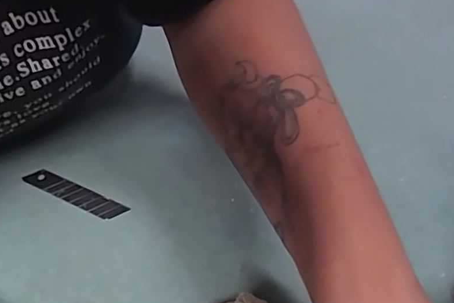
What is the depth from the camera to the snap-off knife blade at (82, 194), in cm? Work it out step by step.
Opposite edges: (30, 173), (120, 214)
Actual size across the view ~ 8.0 cm
Size in pixels = sqrt((120 - 30)**2 + (214 - 173)**2) = 99 px
Focal length ~ 440 px
Depth = focal length * actual size / size in pixels = 440 * 8.0 / 99 = 35.6 cm
